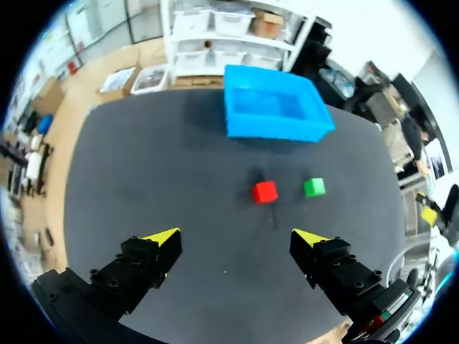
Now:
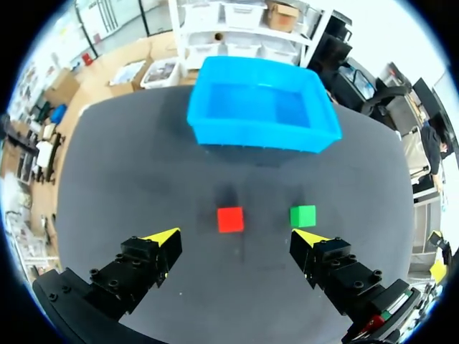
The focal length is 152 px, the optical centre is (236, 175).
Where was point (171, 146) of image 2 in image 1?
[202, 139]
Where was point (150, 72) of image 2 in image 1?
[139, 80]
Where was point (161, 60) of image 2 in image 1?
[150, 67]
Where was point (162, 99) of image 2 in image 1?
[181, 99]
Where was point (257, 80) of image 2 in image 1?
[264, 86]
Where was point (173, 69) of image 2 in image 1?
[163, 76]
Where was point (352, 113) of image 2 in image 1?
[338, 110]
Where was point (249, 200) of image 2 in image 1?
[274, 179]
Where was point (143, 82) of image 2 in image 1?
[133, 89]
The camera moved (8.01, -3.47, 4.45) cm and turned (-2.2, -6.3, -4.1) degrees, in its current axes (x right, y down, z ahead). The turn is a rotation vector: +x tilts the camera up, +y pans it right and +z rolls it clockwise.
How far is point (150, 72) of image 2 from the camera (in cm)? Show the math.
Match in image 1: (139, 80)
Lens distortion: too large to triangulate
Depth by eye ≈ 101.9 cm
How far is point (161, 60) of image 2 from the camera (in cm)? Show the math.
Match in image 1: (150, 67)
Lens distortion: too large to triangulate
Depth by eye ≈ 105.8 cm
